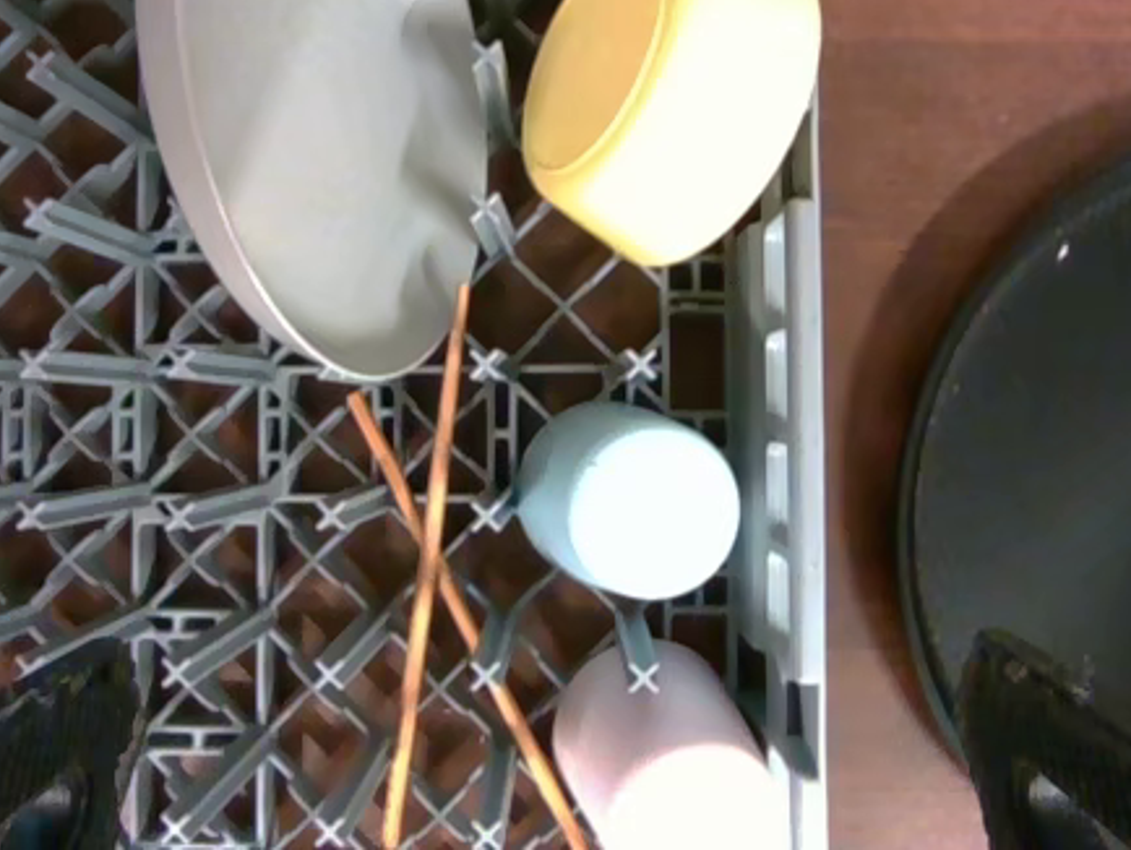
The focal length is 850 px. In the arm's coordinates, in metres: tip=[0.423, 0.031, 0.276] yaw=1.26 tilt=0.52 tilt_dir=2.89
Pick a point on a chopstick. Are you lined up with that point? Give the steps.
Chopstick: pixel (543, 775)
Spot straight below the gripper: (568, 525)
Gap right in the image ≈ -0.009 m
Gap up in the image ≈ -0.109 m
Image right, in the arm's axes = (cos(yaw), sin(yaw)) = (cos(1.26), sin(1.26)) = (0.306, 0.952)
Image up, in the arm's axes = (-sin(yaw), cos(yaw)) = (-0.952, 0.306)
Move = gap right · image right + gap up · image up = -0.009 · (0.306, 0.952) + (-0.109) · (-0.952, 0.306) = (0.101, -0.042) m
Goal = tip + move = (0.423, 0.031) + (0.101, -0.042) = (0.524, -0.011) m
Length of the move = √(0.101² + (-0.042)²) = 0.109 m
Lined up (within 0.02 m)? 0.109 ≥ 0.02, so no
